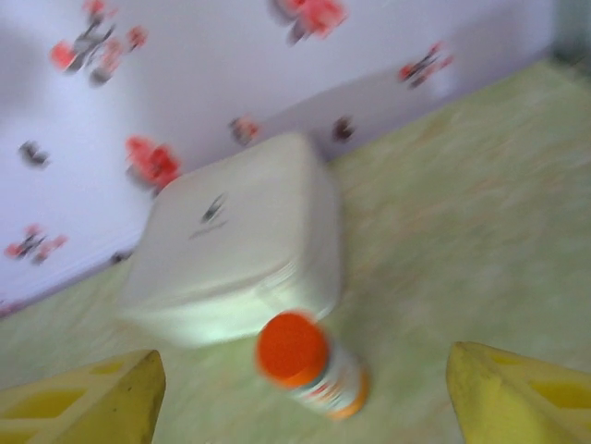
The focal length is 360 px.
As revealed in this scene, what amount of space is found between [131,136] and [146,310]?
0.270 metres

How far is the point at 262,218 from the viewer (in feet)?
1.256

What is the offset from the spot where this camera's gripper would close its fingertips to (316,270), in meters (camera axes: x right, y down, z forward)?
(0.016, 0.010, 0.257)

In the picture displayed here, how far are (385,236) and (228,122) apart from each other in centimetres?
28.0

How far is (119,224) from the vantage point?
25.00 inches

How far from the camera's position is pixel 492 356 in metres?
0.080

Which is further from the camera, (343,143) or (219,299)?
(343,143)

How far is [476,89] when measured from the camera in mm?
517

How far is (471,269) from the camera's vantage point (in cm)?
34.1

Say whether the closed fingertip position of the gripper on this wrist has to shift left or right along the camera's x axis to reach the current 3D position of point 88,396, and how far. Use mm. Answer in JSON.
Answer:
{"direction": "left", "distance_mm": 42}

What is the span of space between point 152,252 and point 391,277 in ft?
0.943

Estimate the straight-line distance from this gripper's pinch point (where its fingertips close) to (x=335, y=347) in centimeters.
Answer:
18.7

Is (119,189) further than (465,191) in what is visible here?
Yes

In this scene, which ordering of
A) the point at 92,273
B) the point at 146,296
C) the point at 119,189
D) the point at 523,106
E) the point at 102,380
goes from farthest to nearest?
1. the point at 92,273
2. the point at 119,189
3. the point at 523,106
4. the point at 146,296
5. the point at 102,380

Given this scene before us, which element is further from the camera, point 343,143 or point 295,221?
point 343,143

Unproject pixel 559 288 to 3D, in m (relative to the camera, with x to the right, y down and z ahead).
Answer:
(0.216, 0.054, 0.295)

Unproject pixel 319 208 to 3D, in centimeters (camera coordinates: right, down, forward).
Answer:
(2.3, -1.5, 38.9)

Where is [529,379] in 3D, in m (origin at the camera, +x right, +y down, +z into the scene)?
(0.046, 0.031, 0.070)

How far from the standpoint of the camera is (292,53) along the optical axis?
463mm

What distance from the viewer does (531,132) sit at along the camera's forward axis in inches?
16.03

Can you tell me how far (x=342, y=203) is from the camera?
48.3 centimetres

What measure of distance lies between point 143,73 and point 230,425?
0.430 metres

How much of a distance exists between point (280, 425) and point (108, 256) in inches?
20.19

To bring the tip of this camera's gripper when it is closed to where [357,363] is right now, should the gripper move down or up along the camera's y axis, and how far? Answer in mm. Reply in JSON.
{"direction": "down", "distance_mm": 86}

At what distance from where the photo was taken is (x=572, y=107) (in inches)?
15.83

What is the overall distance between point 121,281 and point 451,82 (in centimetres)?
61.3

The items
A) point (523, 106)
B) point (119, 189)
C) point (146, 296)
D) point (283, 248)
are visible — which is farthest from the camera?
point (119, 189)
